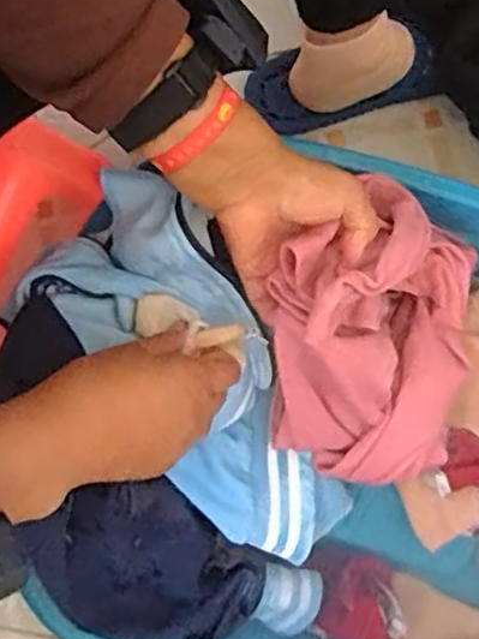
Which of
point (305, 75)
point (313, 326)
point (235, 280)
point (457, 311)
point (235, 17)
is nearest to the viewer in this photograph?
point (235, 17)

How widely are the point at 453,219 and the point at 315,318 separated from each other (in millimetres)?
208

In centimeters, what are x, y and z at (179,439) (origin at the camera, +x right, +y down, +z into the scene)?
(-3.4, 6.7, 44.4)

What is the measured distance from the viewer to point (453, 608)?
0.646 metres

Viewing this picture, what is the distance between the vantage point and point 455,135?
0.728m

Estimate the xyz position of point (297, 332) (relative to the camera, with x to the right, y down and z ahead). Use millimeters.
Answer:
(38, 7, 497)

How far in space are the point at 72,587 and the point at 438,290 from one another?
1.133ft

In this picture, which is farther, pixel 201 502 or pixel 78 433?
pixel 201 502

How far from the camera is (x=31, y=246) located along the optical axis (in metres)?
0.722

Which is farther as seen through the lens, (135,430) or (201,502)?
(201,502)

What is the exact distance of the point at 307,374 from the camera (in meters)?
0.525

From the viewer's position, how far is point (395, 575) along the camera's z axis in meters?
0.665

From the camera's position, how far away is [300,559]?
1.933ft

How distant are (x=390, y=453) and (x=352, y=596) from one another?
0.403ft

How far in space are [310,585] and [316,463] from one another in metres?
0.100

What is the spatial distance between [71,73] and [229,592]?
1.285 ft

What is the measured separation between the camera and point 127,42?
1.197 feet

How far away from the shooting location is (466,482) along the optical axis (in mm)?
606

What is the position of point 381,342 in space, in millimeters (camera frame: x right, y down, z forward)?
(98, 15, 523)

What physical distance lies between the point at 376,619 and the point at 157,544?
0.192 meters

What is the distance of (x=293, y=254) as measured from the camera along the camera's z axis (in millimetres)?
473

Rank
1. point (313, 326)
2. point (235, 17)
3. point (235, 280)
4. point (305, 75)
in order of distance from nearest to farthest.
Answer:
1. point (235, 17)
2. point (313, 326)
3. point (235, 280)
4. point (305, 75)

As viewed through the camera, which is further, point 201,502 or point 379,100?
point 379,100
